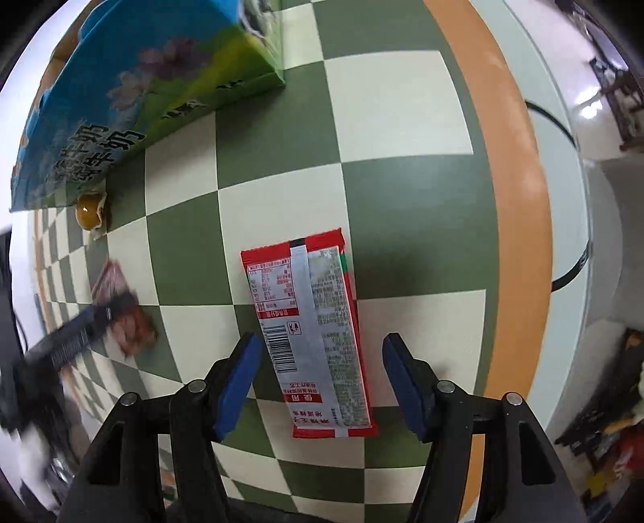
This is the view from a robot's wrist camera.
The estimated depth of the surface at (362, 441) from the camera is one hundred fifty millimetres.
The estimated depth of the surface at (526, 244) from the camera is one hundred eight millimetres.
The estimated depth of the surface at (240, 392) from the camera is eighty-four millimetres.
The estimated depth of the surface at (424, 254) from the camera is one hundred twenty-three millimetres.
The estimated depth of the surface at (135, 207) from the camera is one hundred sixty millimetres.
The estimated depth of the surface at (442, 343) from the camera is one hundred twenty-eight millimetres.
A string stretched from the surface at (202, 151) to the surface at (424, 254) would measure one hundred fifty-four millimetres.
